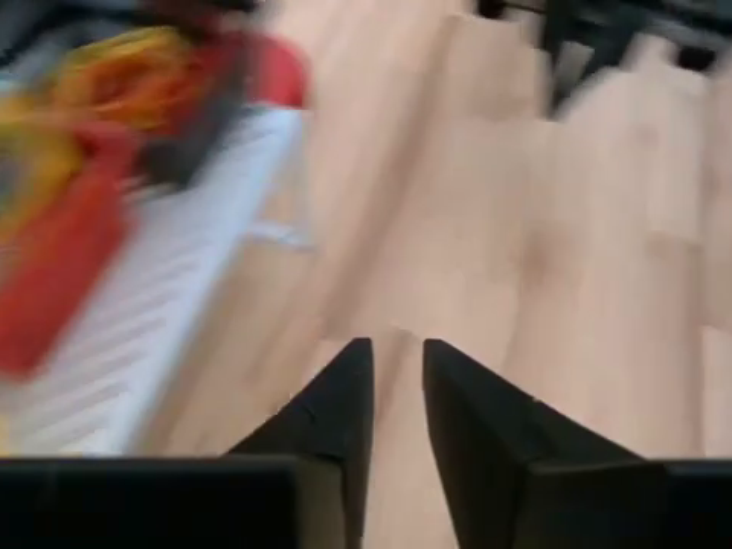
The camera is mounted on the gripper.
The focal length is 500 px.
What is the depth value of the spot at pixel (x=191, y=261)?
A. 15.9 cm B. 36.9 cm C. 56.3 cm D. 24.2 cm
D
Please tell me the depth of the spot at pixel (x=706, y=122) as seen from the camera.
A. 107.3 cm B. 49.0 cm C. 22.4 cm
B
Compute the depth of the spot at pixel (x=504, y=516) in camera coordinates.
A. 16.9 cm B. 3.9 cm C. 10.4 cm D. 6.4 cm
D
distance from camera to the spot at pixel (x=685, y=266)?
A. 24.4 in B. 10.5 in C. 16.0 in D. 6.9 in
C
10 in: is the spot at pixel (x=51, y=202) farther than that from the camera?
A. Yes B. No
B
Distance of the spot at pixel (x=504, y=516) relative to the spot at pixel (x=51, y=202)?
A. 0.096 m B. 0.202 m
B
